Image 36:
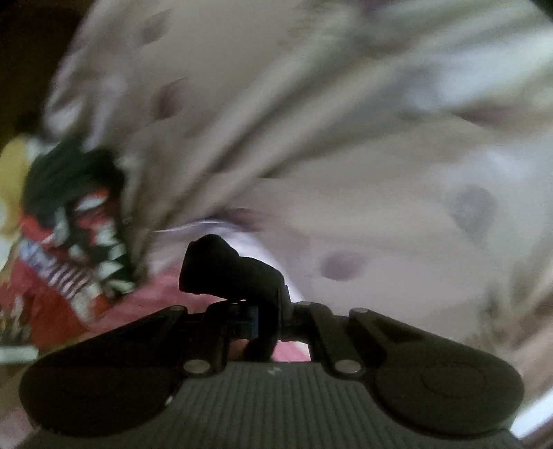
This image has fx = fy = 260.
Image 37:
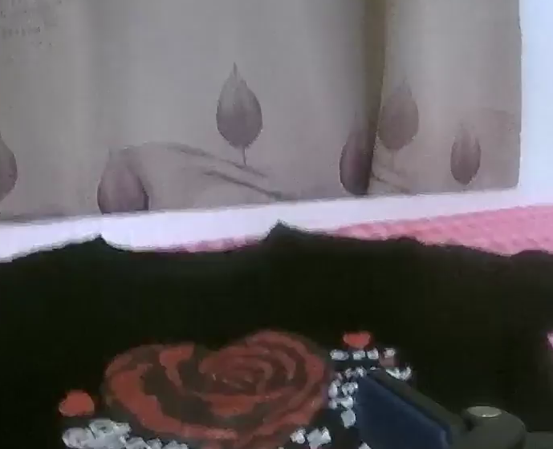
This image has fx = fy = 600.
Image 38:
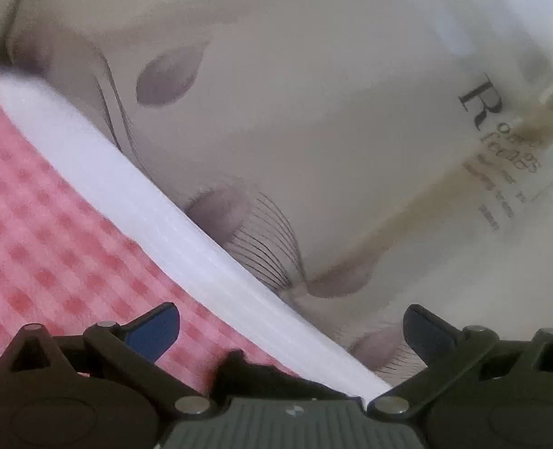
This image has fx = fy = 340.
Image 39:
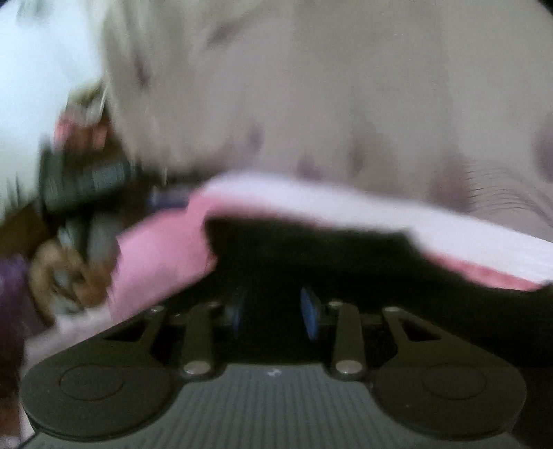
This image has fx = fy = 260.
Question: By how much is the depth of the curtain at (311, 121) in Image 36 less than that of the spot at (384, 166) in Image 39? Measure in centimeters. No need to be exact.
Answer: 5

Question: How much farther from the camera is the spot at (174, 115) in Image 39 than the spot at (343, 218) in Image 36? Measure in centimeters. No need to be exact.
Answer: 20

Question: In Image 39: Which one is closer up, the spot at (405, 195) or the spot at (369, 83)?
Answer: spot at (369, 83)

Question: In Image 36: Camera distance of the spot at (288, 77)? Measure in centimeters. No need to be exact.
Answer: 25

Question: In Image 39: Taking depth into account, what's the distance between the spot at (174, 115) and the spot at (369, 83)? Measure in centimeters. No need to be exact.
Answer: 48

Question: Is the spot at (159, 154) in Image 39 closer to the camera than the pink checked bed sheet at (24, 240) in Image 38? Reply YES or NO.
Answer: NO.

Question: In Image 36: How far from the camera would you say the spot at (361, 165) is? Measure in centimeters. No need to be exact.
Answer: 30

